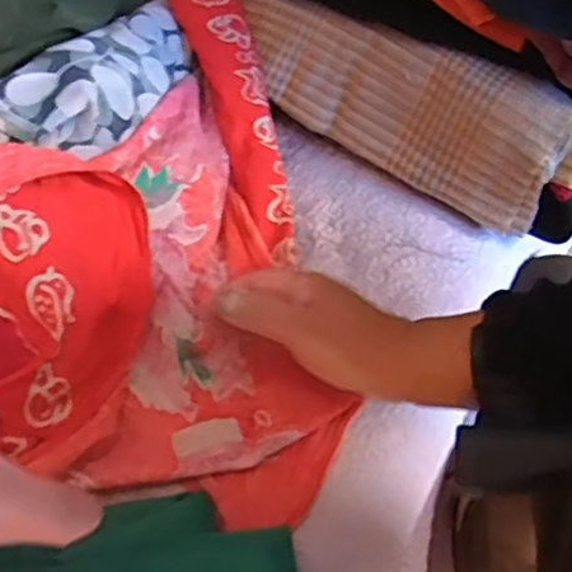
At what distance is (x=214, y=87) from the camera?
2.079 ft

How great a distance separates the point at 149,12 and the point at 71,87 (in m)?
0.159

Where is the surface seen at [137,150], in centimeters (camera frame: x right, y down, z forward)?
(-10.8, -10.2, 58.5)

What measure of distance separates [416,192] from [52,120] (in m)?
0.268

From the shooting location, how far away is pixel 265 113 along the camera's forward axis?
0.630 meters

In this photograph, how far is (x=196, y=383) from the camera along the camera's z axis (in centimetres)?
55.5

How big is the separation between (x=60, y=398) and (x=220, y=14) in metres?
0.332

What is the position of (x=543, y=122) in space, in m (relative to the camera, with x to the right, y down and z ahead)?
(0.176, -0.111, 0.506)

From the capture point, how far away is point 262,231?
607 mm

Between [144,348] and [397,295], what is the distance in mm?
181

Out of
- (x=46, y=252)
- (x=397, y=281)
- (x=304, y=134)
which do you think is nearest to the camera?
(x=46, y=252)

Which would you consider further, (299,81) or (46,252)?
(299,81)

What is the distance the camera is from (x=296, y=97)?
2.065 feet

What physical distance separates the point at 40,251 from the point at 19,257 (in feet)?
0.039

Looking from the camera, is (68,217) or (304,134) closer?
(68,217)

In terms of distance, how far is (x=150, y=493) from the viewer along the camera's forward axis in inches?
20.69

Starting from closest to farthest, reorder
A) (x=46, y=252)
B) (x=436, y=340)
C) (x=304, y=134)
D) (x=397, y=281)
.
1. (x=436, y=340)
2. (x=46, y=252)
3. (x=397, y=281)
4. (x=304, y=134)

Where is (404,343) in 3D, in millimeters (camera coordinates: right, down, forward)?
(67, 31, 438)

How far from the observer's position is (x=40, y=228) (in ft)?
1.677

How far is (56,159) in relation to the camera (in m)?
0.522

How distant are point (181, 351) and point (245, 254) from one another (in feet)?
0.300

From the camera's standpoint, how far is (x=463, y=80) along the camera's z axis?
53.5 centimetres

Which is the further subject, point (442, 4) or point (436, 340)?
point (442, 4)
